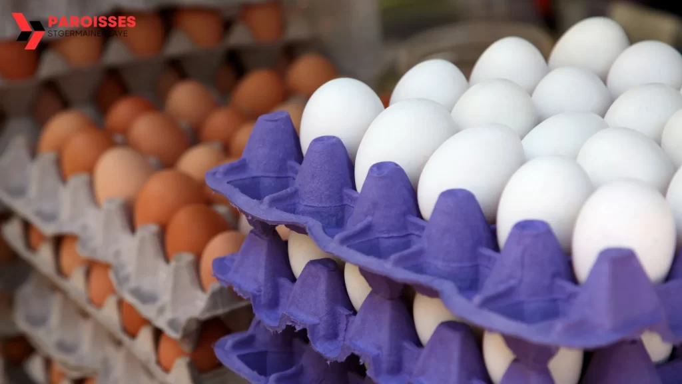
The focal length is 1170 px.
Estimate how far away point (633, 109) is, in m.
0.51
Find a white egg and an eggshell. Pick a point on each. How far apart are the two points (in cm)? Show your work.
White egg: at (403, 137), depth ≈ 49.5 cm
Eggshell: at (471, 167), depth ≈ 46.7 cm
Difference across the image ≈ 2.9 cm
Depth difference = 49.5 - 46.7 = 2.8 cm
Straight-line distance = √(difference across the image² + depth difference²) = √(2.9² + 2.8²) = 4.0 cm
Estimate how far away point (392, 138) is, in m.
0.49
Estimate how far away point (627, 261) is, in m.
0.41
